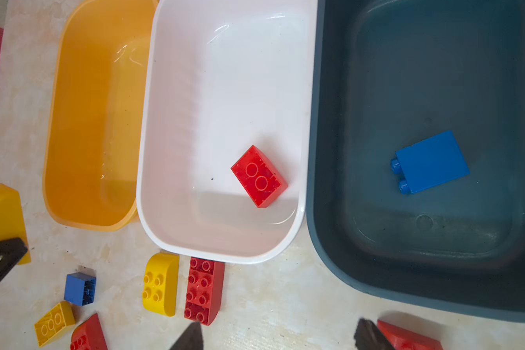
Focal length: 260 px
To keep a napkin apart from the glossy red studded brick at pixel (88, 345), which side of the photo, left or right, should it be placed on?
right
Does nudging the blue lego at pixel (428, 164) on its left side, as the camera sees it, move it closer or farther, relative to the red lego at pixel (258, 177)?
farther
To make the red lego at pixel (258, 177) bump the glossy red studded brick at pixel (88, 345) by a sideways shove, should the shove go leftward or rightward, as the camera sees it?
leftward
In a vertically flipped version of this photo, is the blue lego at pixel (428, 164) on the right or left?
right
